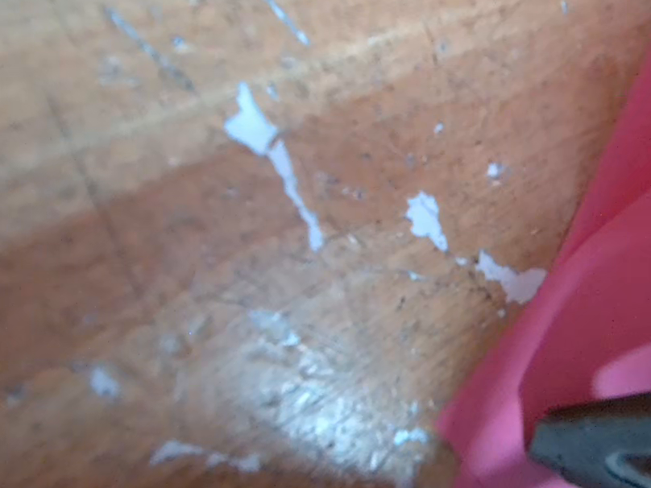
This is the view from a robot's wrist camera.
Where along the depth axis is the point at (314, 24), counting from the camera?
7.6 cm.
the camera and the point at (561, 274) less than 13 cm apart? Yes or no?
Yes.
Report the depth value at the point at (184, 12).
7.0 cm.
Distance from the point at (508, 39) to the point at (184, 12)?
5.0 cm.
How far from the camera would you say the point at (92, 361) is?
7.0 cm.
